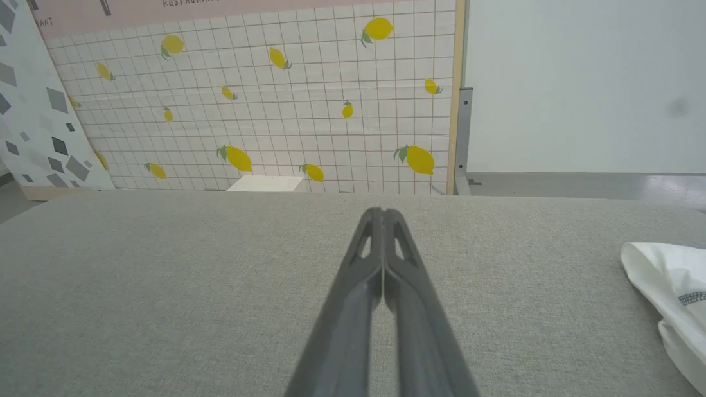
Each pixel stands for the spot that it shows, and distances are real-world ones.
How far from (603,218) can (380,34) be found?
2.034ft

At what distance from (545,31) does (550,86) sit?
0.154 m

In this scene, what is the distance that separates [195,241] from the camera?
376mm

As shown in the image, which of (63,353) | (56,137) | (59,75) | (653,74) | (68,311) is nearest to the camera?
(63,353)

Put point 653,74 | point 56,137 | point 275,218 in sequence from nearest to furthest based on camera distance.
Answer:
point 275,218 → point 653,74 → point 56,137

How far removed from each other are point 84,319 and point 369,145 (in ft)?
2.372

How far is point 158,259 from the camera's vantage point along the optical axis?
353 millimetres

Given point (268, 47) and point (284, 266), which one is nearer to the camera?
point (284, 266)

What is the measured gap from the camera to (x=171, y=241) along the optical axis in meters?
0.383

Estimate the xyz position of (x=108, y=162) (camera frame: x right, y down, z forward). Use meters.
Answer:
(-0.878, -0.131, 1.160)

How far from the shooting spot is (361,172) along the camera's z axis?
95.0cm

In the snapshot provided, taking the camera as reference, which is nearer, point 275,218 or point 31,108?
point 275,218

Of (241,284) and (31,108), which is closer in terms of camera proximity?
(241,284)

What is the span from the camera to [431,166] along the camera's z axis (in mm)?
885

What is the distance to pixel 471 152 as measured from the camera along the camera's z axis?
102.3 cm

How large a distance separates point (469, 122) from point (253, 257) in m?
0.843

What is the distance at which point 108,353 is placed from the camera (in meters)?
0.255

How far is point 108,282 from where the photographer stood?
0.329 meters

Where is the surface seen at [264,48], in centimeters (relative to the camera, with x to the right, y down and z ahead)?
(-23.0, -39.5, 82.8)

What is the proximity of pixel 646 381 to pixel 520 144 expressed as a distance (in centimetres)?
89.9

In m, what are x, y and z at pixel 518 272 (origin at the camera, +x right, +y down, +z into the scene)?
(0.154, 0.068, 0.286)

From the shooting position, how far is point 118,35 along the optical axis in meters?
0.896

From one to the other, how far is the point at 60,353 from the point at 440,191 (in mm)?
834
